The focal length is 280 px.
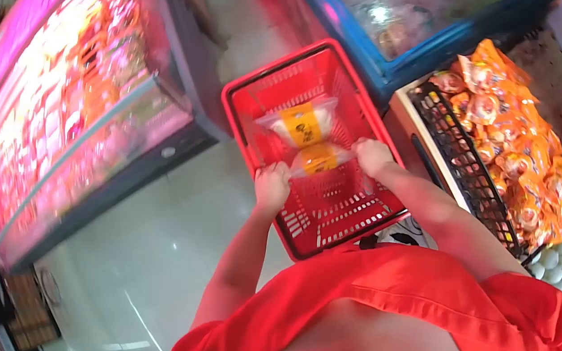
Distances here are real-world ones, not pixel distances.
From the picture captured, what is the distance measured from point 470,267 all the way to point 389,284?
9.9 centimetres

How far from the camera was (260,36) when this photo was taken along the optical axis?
1.35 metres

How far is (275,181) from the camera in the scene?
0.57 m

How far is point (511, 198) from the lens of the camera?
0.35 m

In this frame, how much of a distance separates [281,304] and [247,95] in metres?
0.62

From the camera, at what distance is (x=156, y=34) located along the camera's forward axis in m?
0.79

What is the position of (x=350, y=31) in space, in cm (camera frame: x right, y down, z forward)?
(16.7, -36.0, 60.4)

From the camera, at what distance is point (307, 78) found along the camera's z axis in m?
0.89

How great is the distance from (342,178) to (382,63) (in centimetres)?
37.0

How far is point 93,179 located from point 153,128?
316mm

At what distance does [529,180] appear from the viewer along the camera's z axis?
306 mm

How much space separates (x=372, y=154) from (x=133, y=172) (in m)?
0.74

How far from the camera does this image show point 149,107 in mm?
765

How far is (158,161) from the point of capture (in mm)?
811

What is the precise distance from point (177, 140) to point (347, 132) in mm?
518

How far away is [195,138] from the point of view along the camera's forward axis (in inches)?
30.77

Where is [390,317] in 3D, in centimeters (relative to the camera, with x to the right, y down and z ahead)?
(8.8, 12.6, 20.0)

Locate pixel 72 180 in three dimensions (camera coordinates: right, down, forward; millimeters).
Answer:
(-776, 52, 799)
